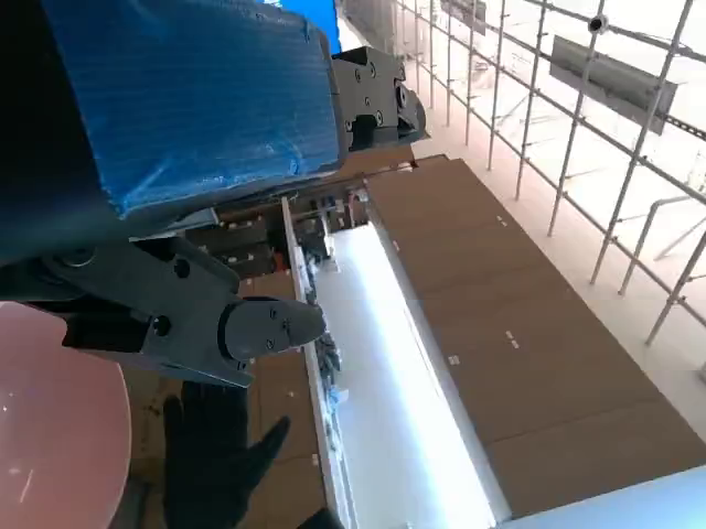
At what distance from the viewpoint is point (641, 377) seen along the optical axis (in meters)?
2.182

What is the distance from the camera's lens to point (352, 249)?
345.9cm

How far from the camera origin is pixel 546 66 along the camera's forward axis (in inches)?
133.21

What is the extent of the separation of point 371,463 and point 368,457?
0.031m

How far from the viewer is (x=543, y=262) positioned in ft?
9.335

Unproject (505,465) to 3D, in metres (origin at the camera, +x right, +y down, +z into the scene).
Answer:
(0.697, 0.901, 1.947)

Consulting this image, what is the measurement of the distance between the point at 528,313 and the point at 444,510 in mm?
1187

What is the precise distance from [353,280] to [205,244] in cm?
116.4

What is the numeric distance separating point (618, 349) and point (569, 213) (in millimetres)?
1497

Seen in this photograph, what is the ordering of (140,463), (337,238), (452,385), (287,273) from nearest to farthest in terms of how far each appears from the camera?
1. (140,463)
2. (452,385)
3. (287,273)
4. (337,238)

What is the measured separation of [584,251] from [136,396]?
3.094 meters

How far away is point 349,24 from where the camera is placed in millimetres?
4876

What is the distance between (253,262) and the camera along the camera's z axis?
3.110 m

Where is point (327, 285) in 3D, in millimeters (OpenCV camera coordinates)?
(-185, 140, 3230)

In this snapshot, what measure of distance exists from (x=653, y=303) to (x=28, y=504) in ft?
10.949

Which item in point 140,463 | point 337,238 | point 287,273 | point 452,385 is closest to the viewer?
point 140,463

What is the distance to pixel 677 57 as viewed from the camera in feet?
7.856

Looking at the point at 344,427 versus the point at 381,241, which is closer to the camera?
the point at 344,427

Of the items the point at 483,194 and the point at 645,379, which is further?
the point at 483,194

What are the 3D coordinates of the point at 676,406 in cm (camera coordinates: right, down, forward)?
(175.6, 75.2, 231.5)

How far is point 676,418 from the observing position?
6.619ft

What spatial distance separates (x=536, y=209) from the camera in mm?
3697
